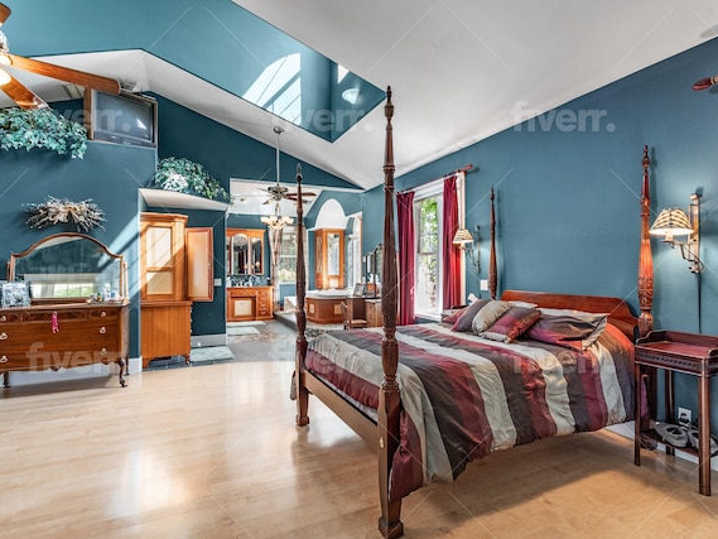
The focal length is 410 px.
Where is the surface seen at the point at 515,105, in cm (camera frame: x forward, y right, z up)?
(389, 150, 157)

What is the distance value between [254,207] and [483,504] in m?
9.48

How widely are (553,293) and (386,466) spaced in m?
2.51

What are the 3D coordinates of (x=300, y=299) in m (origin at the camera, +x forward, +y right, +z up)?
(3.71, -0.53, -0.28)

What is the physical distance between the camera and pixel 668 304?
2.93 metres

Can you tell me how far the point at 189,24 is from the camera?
5.18 m

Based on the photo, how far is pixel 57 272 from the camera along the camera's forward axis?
486 cm

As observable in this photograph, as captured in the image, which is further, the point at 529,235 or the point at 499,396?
the point at 529,235

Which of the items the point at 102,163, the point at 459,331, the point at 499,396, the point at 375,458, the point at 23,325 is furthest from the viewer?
the point at 102,163

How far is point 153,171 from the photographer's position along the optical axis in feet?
17.9

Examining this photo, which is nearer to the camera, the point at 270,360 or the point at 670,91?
the point at 670,91

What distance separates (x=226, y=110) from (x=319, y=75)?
5.38 ft

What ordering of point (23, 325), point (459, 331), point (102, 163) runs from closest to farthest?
1. point (459, 331)
2. point (23, 325)
3. point (102, 163)

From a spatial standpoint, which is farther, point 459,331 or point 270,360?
point 270,360

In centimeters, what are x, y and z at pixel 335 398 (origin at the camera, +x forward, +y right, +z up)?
(287, -17, -91)

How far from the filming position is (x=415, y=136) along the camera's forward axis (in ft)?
16.9

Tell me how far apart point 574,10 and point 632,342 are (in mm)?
2404

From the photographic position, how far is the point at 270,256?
35.9 feet

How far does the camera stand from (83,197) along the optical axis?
4.99m

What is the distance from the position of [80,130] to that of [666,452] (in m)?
6.57

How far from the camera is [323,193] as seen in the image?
1085cm

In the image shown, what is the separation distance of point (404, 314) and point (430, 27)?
3845mm

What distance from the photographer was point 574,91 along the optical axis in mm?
3487
